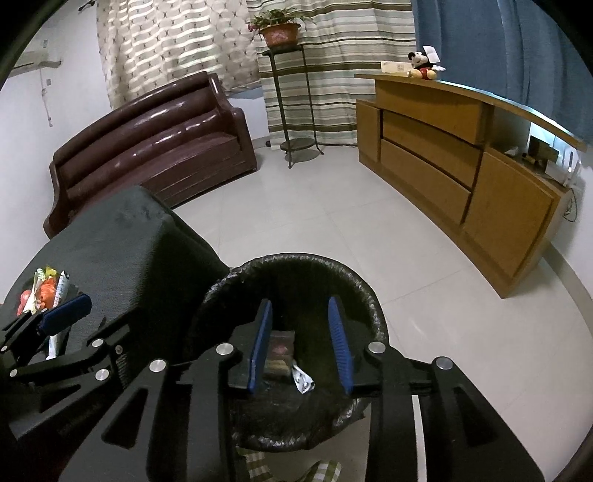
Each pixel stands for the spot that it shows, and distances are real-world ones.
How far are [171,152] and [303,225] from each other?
4.340ft

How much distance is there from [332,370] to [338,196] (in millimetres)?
1134

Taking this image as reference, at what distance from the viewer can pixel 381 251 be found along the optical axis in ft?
3.061

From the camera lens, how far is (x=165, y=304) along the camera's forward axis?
198 millimetres

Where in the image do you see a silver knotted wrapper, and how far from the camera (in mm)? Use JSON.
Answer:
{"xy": [304, 380], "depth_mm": 275}

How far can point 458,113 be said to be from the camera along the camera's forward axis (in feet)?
1.763

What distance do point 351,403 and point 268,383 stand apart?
160 mm

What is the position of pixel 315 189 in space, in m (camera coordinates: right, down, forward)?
(0.092, -0.369, 1.373)

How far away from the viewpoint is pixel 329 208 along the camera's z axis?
3.965ft

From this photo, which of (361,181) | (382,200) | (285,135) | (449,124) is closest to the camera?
(449,124)

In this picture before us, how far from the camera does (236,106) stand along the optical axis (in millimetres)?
1791

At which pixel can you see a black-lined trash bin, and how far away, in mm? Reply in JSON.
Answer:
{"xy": [355, 285], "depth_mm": 242}

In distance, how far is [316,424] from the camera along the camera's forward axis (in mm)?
159

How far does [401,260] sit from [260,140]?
73.01 inches

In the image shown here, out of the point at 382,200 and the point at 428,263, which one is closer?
the point at 428,263

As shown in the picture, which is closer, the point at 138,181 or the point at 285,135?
the point at 138,181

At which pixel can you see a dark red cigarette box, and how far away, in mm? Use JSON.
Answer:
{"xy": [280, 352], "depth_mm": 316}

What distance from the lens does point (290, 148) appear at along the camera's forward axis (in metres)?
1.597

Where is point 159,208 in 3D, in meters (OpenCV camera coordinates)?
(-0.275, -0.080, 0.380)

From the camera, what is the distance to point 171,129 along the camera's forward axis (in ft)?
5.117
